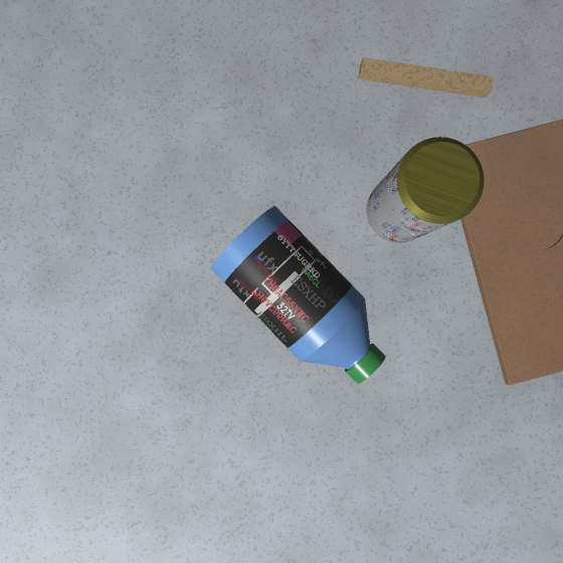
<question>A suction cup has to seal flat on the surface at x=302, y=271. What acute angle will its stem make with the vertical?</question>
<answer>21°.</answer>
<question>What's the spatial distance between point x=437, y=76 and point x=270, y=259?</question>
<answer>206 mm.</answer>
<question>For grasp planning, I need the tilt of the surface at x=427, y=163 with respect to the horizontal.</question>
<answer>0°.</answer>
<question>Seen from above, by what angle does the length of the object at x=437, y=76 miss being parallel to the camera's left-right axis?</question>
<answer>8°.</answer>
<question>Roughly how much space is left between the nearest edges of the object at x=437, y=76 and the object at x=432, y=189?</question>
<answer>76 mm.</answer>
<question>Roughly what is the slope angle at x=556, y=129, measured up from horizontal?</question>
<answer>0°.</answer>
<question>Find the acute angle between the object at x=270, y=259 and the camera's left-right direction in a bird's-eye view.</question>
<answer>46°.</answer>
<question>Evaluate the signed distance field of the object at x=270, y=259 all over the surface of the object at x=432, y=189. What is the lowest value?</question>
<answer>46 mm.</answer>
